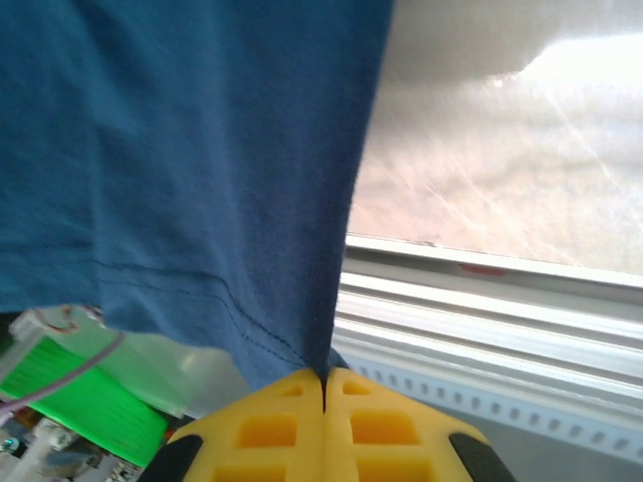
The depth of the surface at (486, 464) is 5.5 cm.
The surface at (634, 226) and the surface at (355, 349) differ in depth, and the closer of them is the surface at (634, 226).
The surface at (355, 35) sits 11.4 cm from the camera.
From the look of it, the surface at (237, 41) is 12.3 cm from the camera.
The real-world distance between the surface at (355, 349) and the surface at (486, 464) is approximately 21.5 cm.
The camera depth at the surface at (164, 98) is 14.6 cm.
The z-distance from the camera to the surface at (402, 167) is 14.6 cm.
